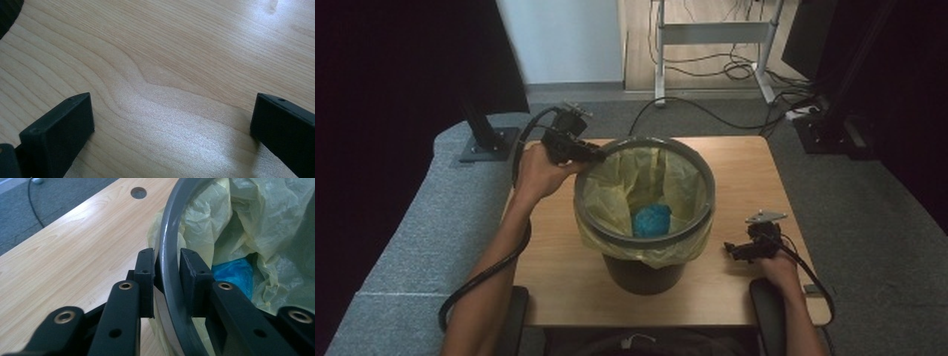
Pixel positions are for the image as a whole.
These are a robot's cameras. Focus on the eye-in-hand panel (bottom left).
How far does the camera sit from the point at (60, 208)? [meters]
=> 1.195 meters
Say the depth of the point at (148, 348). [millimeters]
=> 331 millimeters
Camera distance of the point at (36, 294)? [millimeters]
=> 355 millimeters
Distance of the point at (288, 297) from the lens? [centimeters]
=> 23.8 centimeters
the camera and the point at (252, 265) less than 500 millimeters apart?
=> yes
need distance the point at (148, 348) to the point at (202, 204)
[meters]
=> 0.300 meters
